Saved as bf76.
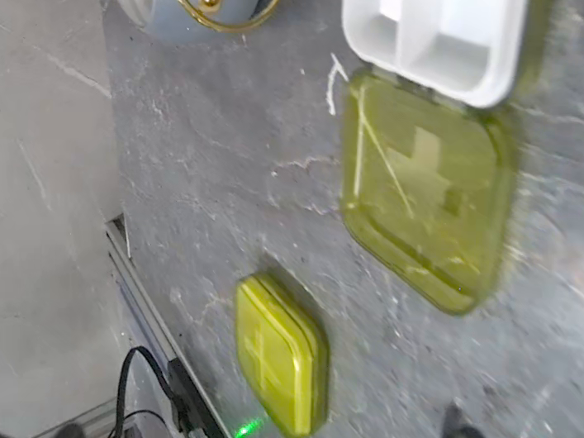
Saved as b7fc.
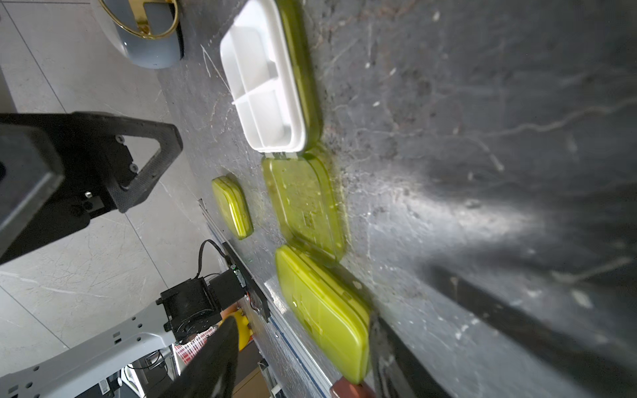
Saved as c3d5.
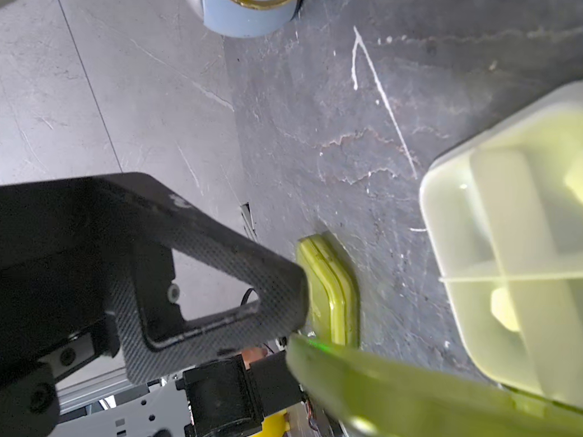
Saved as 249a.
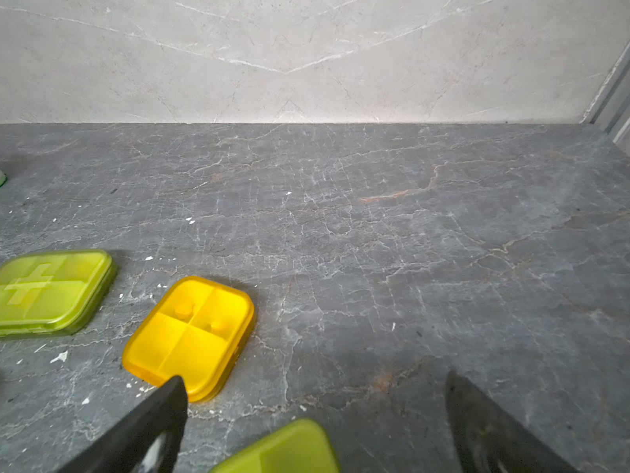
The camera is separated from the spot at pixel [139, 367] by 17.1cm.
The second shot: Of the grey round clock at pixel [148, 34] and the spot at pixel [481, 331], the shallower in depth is the spot at pixel [481, 331].
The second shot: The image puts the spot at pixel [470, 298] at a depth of 8.8cm.
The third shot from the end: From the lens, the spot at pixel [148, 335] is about 36.4cm away.
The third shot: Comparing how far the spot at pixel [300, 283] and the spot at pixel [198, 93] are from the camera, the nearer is the spot at pixel [300, 283].
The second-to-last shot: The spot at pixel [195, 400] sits 41.4cm from the camera.
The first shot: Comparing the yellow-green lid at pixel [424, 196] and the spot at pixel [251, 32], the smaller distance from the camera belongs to the yellow-green lid at pixel [424, 196].
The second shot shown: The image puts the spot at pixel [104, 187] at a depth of 16.3cm.
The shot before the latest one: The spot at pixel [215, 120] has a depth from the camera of 60.3cm.
